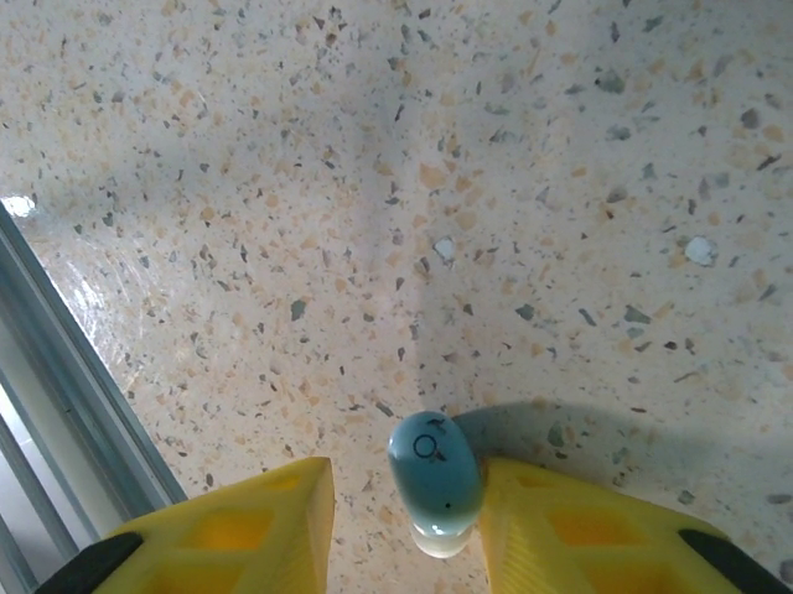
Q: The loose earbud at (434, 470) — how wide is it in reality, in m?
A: 0.015 m
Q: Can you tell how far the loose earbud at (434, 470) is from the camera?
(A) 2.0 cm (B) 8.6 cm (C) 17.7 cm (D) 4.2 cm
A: (B) 8.6 cm
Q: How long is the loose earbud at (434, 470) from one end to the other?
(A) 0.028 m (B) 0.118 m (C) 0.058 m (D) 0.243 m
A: (A) 0.028 m
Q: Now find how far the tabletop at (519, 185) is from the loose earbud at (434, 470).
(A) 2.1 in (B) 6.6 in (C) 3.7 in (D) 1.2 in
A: (A) 2.1 in
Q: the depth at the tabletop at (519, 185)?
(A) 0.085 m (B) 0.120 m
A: (A) 0.085 m
